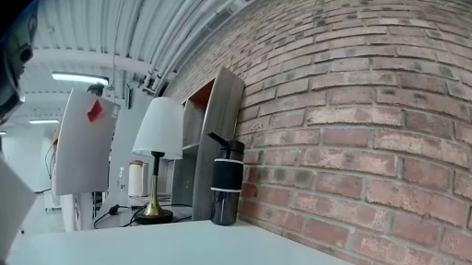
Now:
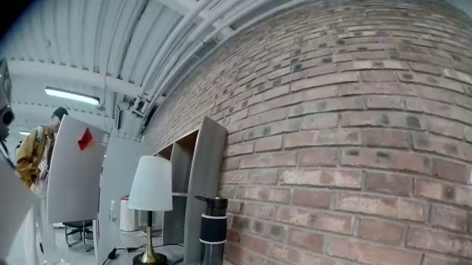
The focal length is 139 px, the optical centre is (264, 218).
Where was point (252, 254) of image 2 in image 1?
[271, 208]
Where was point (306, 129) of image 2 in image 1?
[335, 71]
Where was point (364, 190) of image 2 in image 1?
[405, 129]
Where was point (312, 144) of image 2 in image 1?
[343, 83]
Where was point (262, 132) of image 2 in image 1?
[285, 78]
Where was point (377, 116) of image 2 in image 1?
[409, 62]
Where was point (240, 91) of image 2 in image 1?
[258, 48]
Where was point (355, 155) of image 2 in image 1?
[391, 95]
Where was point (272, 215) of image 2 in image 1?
[297, 160]
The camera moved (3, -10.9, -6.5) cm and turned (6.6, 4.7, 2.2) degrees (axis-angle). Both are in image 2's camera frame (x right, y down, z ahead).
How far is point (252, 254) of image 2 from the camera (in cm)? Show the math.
Match in image 1: (271, 208)
Lens distortion: small
With the camera's turn undone = (271, 208) rotated by (-6.6, -4.7, -2.2) degrees = (259, 224)
Parallax in y = 224 - 254 = -30 px
Pixels from centre = 224 - 218 = 6 px
Depth = (focal length · move down - pixels from centre · move ahead) / parallax = (139 · (-10.9) - 6 · (-6.5)) / (-30) = (-1515.1 - (-39)) / (-30) = -1476.1 / (-30) = 49.2 cm
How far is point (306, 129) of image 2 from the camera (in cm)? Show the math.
Match in image 1: (335, 71)
Lens distortion: too large to triangulate
Depth by eye ≈ 37.5 cm
